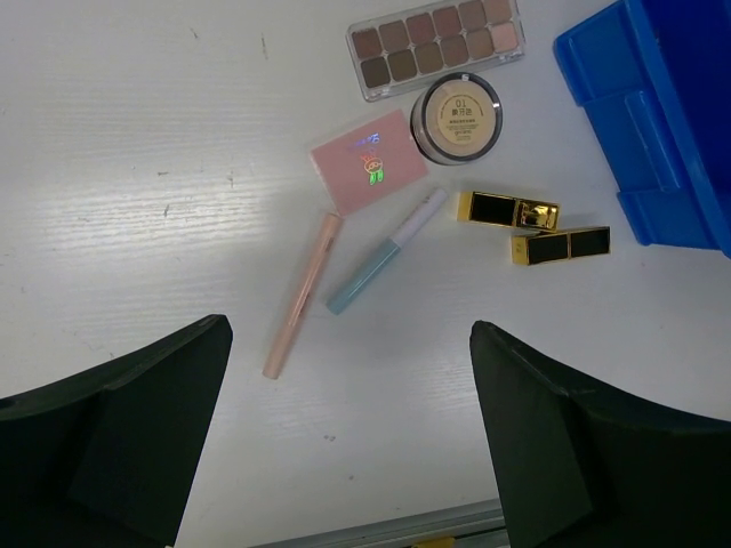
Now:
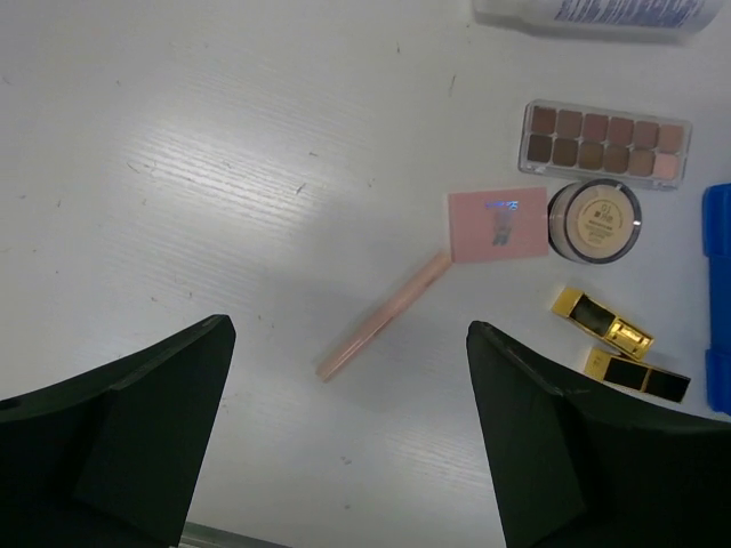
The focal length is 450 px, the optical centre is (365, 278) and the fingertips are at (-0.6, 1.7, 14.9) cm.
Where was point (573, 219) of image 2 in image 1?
[434, 127]
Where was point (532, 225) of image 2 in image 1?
[401, 150]
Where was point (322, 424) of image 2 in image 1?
[292, 415]
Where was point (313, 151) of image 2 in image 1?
[161, 170]
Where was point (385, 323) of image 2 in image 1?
[306, 301]
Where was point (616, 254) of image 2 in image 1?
[489, 141]
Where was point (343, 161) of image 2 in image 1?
[194, 167]
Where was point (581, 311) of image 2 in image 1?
[481, 209]
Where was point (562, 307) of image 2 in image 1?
[463, 213]
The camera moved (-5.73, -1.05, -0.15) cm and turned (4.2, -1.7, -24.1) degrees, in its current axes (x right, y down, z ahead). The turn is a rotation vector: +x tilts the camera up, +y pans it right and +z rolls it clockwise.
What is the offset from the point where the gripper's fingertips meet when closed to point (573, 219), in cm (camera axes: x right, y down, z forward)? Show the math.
Match in image 1: (434, 127)
Lens distortion: small
Without the rotation = (434, 127) rotated by (-4.2, 1.7, 24.1) degrees = (494, 204)
Parallax in x = 494 − 573 = -79 px
Pixels from centre = 494 − 365 = 129 px
Depth = (focal length × move right − pixels from centre × move ahead) / parallax = (450 × (-5.73) − 129 × (-0.15)) / (-79) = (-2578.5 − (-19.35)) / (-79) = -2559.15 / (-79) = 32.4 cm
Right of the camera = (x − centre x) × depth / focal length = (573 − 365) × 32.4 / 450 = 15.0 cm
Down from the camera = (y − centre y) × depth / focal length = (219 − 278) × 32.4 / 450 = -4.2 cm
From the fingertips = (right, down, depth) − fingertips = (15.0, -4.2, 32.4) − (-0.6, 1.7, 14.9) = (15.6, -5.9, 17.5) cm
Between the fingers? no
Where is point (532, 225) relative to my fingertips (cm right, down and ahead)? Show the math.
Match in image 1: (401, 150)
Lens distortion: small
Without the rotation = (401, 150) rotated by (-4.2, 1.7, 24.1) degrees = (455, 212)
Parallax in x = 455 − 532 = -77 px
Pixels from centre = 455 − 365 = 90 px
Depth = (focal length × move right − pixels from centre × move ahead) / parallax = (450 × (-5.73) − 90 × (-0.15)) / (-77) = (-2578.5 − (-13.5)) / (-77) = -2565 / (-77) = 33.3 cm
Right of the camera = (x − centre x) × depth / focal length = (532 − 365) × 33.3 / 450 = 12.4 cm
Down from the camera = (y − centre y) × depth / focal length = (225 − 278) × 33.3 / 450 = -3.9 cm
From the fingertips = (right, down, depth) − fingertips = (12.4, -3.9, 33.3) − (-0.6, 1.7, 14.9) = (13.0, -5.6, 18.4) cm
Between the fingers? no
